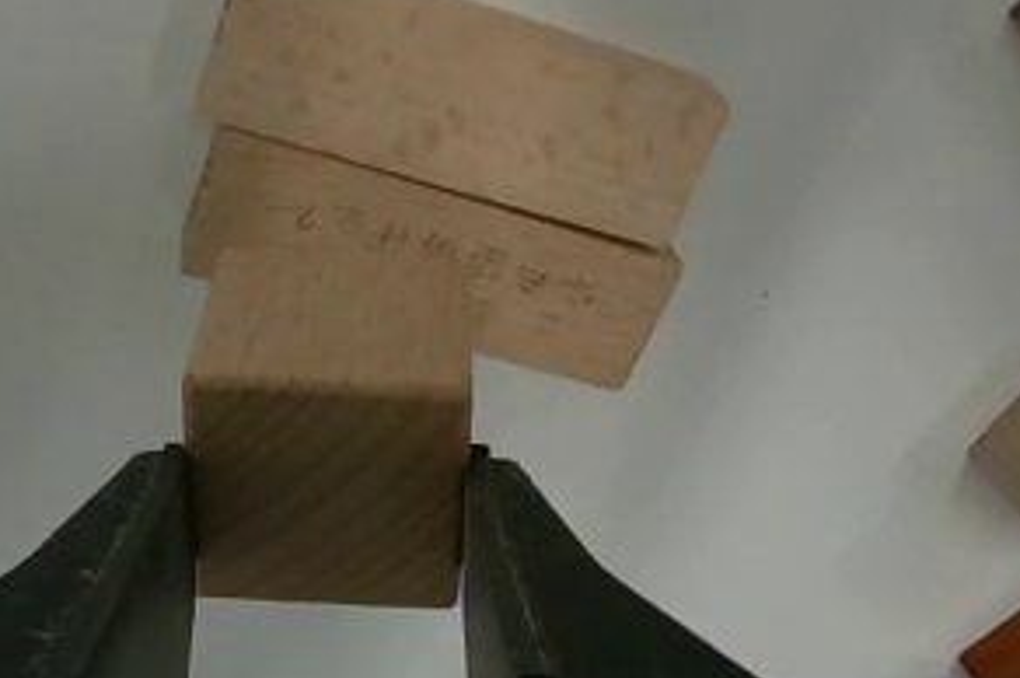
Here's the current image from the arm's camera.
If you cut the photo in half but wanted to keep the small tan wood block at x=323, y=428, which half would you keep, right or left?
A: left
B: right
A

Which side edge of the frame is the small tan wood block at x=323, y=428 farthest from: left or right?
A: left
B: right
B

